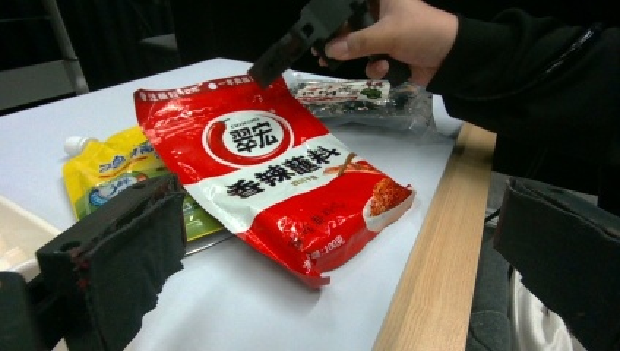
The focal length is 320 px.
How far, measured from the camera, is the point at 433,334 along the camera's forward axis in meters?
0.19

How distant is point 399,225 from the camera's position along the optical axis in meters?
0.24

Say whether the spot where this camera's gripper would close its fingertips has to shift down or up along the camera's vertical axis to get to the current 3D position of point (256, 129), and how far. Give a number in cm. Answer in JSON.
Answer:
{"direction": "up", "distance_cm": 5.0}

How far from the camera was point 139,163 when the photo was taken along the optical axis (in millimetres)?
265

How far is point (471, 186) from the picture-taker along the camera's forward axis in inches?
12.69

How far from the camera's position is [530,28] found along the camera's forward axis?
26.1cm

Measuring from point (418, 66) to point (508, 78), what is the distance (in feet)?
0.25

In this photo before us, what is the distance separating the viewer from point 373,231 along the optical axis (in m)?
0.22

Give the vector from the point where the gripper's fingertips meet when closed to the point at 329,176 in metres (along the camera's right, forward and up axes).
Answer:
(0.006, 0.140, 0.007)

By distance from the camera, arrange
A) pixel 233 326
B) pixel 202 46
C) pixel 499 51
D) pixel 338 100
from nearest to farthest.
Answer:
pixel 233 326 → pixel 499 51 → pixel 338 100 → pixel 202 46

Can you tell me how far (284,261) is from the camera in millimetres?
186

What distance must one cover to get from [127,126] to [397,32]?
0.31 m

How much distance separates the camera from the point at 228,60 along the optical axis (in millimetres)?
644

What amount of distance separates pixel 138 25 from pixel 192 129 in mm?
2260

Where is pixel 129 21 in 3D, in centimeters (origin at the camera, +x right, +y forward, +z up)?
(-114.7, 199.8, 98.2)

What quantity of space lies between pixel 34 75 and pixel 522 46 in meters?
1.85

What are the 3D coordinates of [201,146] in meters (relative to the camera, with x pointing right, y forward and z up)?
(-0.088, 0.256, 0.023)

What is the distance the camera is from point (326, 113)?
0.37 meters

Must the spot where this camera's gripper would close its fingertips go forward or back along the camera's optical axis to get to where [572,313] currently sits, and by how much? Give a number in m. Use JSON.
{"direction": "back", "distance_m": 0.043}

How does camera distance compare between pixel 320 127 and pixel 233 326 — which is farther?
pixel 320 127

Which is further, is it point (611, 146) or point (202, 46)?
point (202, 46)

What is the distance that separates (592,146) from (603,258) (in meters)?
0.30

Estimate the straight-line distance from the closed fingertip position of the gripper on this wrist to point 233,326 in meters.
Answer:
0.10

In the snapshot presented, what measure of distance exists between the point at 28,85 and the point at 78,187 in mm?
1629

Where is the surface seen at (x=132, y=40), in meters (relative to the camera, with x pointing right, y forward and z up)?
(-1.163, 2.060, 0.888)

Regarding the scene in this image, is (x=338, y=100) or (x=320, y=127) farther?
(x=338, y=100)

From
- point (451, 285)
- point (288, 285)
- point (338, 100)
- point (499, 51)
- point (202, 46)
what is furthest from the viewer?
point (202, 46)
